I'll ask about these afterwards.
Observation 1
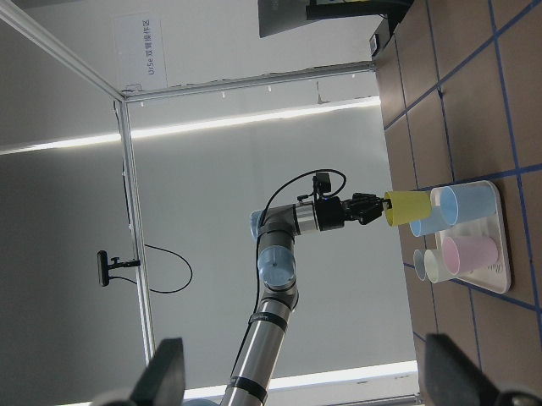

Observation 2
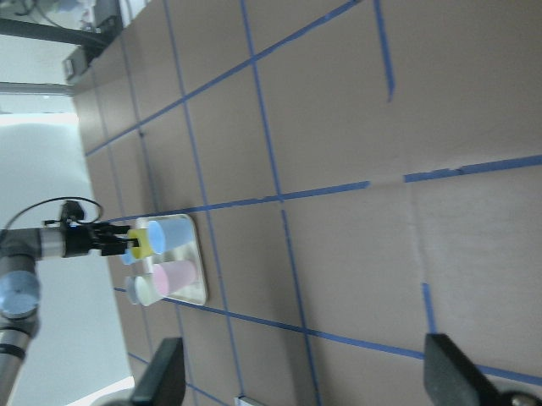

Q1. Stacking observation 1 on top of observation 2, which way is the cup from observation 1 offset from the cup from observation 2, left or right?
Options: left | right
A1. right

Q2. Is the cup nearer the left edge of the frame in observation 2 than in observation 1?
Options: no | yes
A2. yes

